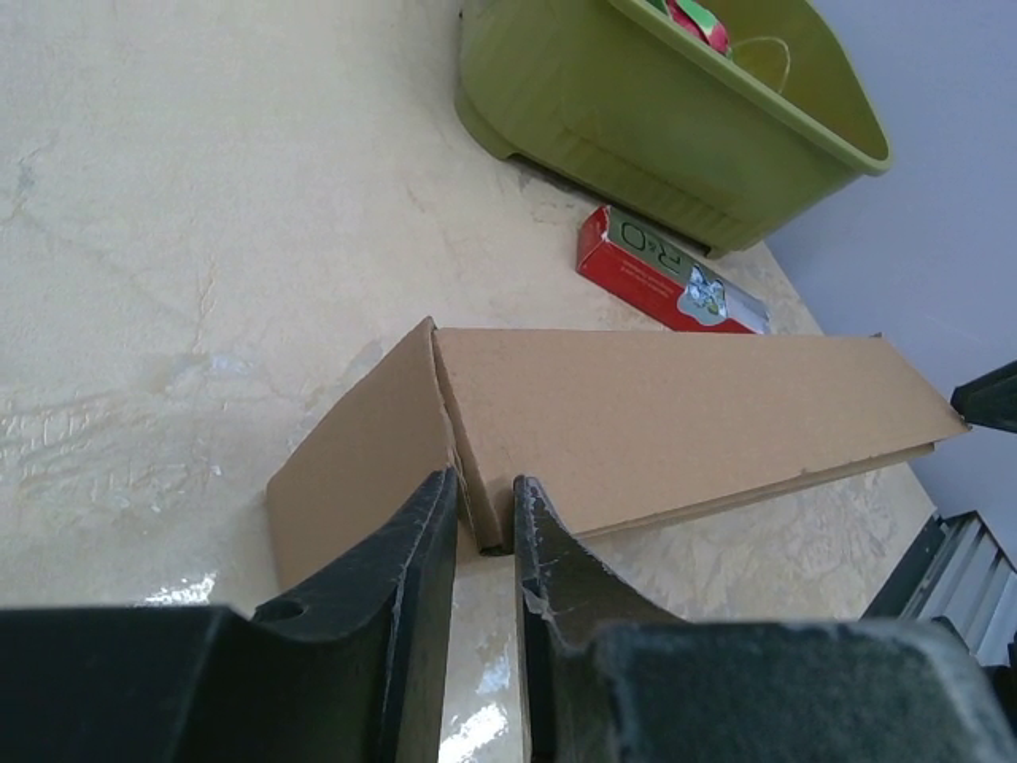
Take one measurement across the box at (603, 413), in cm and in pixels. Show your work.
True size ≈ 28.6 cm
Opposite edges: (285, 464), (909, 366)
Apparent size = √((909 − 285)² + (464 − 366)²) = 632 px
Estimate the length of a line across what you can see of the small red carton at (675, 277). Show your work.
True size ≈ 6.4 cm
Opposite edges: (652, 317), (690, 253)
Apparent size = √((690 − 652)² + (317 − 253)²) = 74 px
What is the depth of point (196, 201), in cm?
35.0
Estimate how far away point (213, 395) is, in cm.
30.7
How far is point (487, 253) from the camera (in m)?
0.46
